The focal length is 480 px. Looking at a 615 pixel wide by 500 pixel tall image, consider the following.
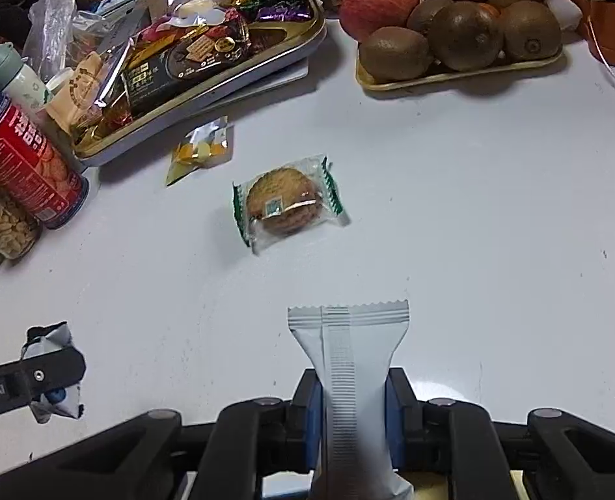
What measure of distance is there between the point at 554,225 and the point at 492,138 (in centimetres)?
9.1

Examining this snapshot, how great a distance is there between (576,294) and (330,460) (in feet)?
0.674

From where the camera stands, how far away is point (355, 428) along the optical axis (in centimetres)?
12.1

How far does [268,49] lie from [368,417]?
1.276 feet

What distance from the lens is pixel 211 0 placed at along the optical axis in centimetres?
47.8

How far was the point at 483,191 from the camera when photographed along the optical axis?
32.0 centimetres

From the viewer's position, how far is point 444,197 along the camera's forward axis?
1.081 ft

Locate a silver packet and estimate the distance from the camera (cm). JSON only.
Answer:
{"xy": [349, 370], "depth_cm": 12.7}

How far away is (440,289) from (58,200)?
415mm

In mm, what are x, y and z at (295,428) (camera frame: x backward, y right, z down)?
(-95, -3, 37)

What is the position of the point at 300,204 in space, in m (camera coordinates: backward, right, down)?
(-0.348, -0.005, -0.032)

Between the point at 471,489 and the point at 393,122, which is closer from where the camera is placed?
the point at 471,489

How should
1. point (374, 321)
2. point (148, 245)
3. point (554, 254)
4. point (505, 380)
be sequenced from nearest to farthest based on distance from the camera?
point (374, 321) → point (505, 380) → point (554, 254) → point (148, 245)

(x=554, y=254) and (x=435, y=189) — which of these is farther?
(x=435, y=189)

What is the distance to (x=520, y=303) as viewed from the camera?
10.54 inches

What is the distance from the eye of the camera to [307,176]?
1.182ft

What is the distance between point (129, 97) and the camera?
45.9 centimetres

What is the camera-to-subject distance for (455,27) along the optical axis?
334mm
